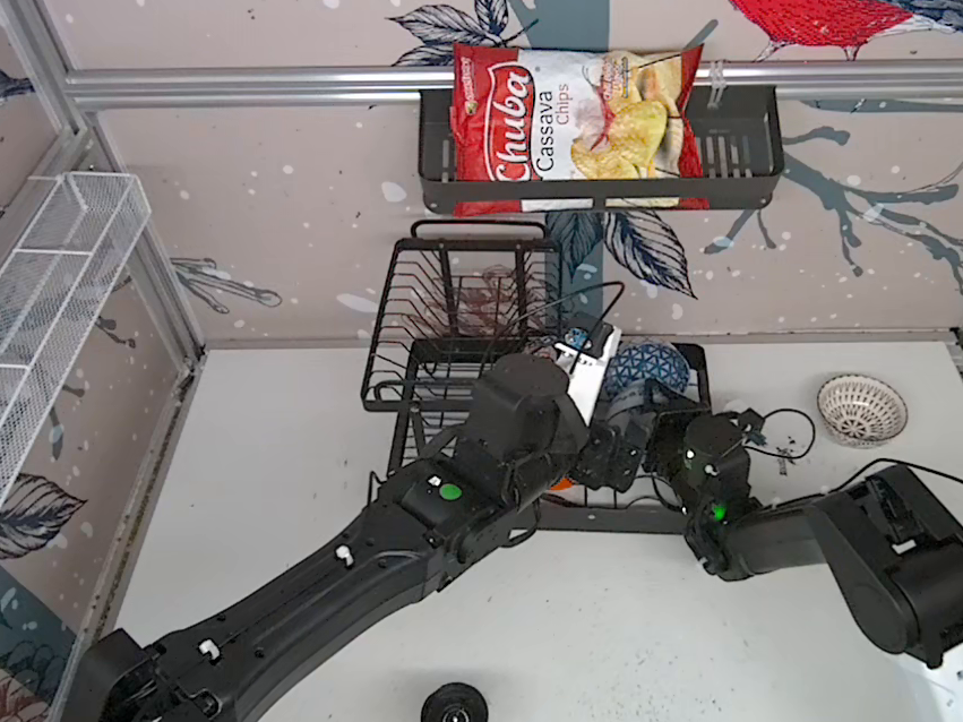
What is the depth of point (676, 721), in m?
0.876
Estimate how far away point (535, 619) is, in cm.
95.8
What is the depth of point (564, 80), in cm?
88.3
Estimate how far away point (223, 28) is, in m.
0.938
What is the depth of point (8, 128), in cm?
87.0
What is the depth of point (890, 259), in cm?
119.7
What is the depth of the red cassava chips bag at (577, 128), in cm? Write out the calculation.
Edges: (574, 48), (580, 209)
Physical size ~ 16.8 cm
Size in pixels = sqrt((580 - 574)**2 + (209 - 48)**2) = 161 px
Focal length ~ 820 px
Distance = focal length * physical size / size in pixels = 820 * 16.8 / 161 = 85.6 cm
